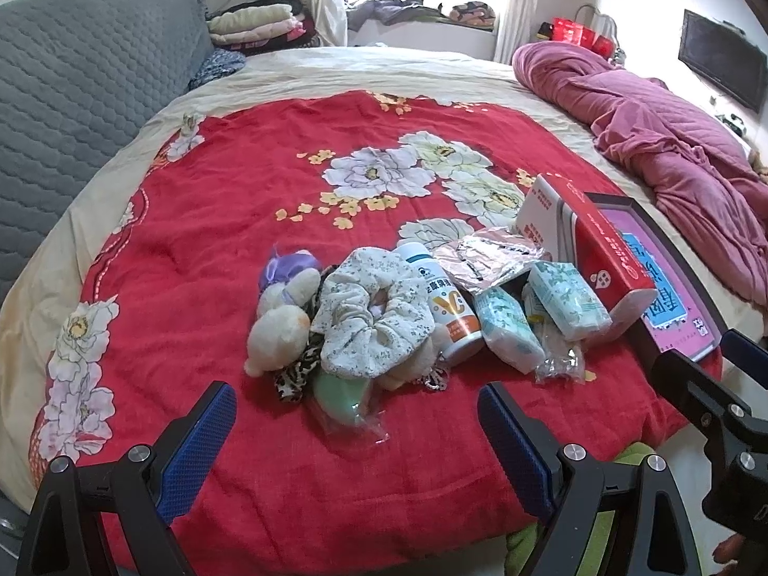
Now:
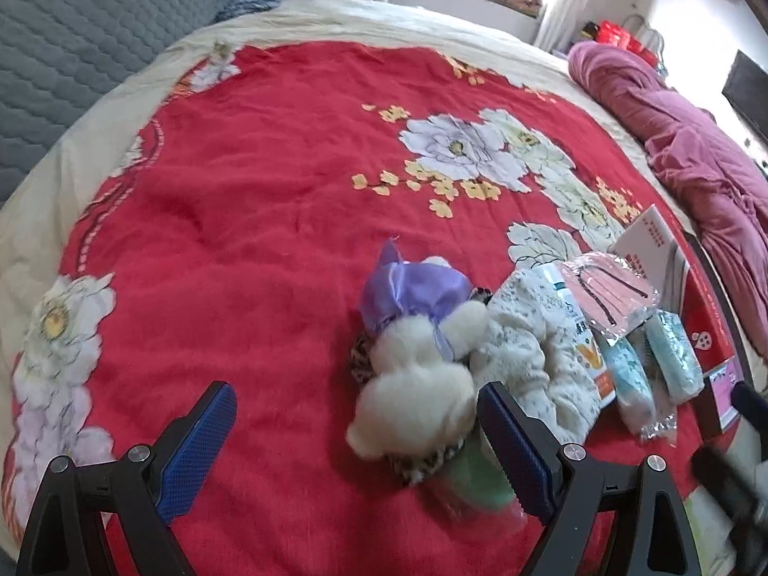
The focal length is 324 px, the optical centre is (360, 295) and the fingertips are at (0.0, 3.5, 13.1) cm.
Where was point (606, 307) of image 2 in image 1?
[476, 267]
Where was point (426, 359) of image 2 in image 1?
[276, 305]
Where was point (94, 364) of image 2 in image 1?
[104, 348]
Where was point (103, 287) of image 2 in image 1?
[110, 302]
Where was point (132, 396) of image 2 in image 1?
[128, 364]
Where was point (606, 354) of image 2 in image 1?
[475, 305]
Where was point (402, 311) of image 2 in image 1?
[270, 282]
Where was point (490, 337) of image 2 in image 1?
[324, 290]
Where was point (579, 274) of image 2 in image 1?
[457, 248]
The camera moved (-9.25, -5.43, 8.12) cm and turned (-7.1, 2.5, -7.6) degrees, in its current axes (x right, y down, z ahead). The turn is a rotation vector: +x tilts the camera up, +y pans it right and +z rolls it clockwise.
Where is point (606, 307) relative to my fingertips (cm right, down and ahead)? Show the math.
Match in image 1: (476, 267)
Lens distortion: too large to triangulate
Depth ≈ 19.7 cm
Right of the camera ≈ 19.0 cm
Down from the camera ≈ 0.9 cm
From the fingertips = (right, down, depth) - fingertips = (19.0, 0.9, 19.7) - (0.0, 3.5, 13.1) = (19.0, -2.6, 6.6) cm
Between the fingers? no
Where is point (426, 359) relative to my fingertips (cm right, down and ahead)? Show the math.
Match in image 1: (276, 305)
Lens distortion: small
Without the rotation = (276, 305) rotated by (7.1, -2.5, 7.6) degrees = (262, 252)
Parallax in x = 262 - 426 = -164 px
Pixels from centre = 262 - 360 = -98 px
Depth = (focal length · move right - pixels from centre · move ahead) / parallax = (324 · (-9.25) - (-98) · 8.12) / (-164) = (-2997 - (-795.76)) / (-164) = -2201.24 / (-164) = 13.4 cm
Right of the camera = (x - centre x) · depth / focal length = (426 - 360) · 13.4 / 324 = 2.7 cm
Down from the camera = (y - centre y) · depth / focal length = (359 - 295) · 13.4 / 324 = 2.6 cm
From the fingertips = (right, down, depth) - fingertips = (2.7, 2.6, 13.4) - (0.0, 3.5, 13.1) = (2.7, -0.9, 0.3) cm
Between the fingers? maybe
